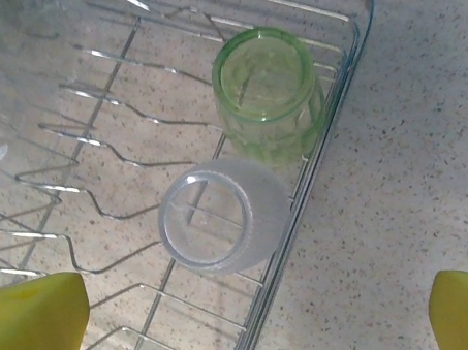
L/R of the frosted cup at 220,215 w.r.t. gripper: left
forward reach from fingertips to the frosted cup at 220,215 (cm): 18
the green cup at 266,92 along-axis offset from the jaw tips (cm): 14
